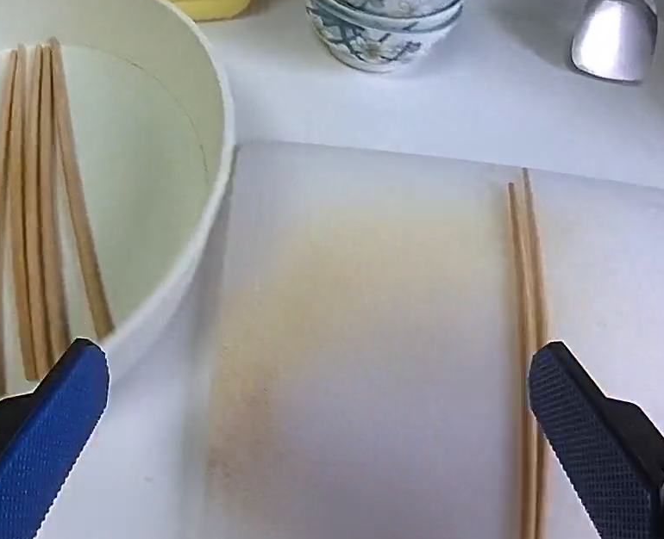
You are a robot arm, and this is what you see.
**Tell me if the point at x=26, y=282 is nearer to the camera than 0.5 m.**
yes

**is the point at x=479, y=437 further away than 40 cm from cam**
no

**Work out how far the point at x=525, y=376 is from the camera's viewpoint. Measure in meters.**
~0.26 m

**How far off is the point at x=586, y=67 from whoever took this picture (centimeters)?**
~42 cm

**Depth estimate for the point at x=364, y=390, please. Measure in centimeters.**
~25 cm

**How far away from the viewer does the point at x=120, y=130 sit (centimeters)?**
~28 cm

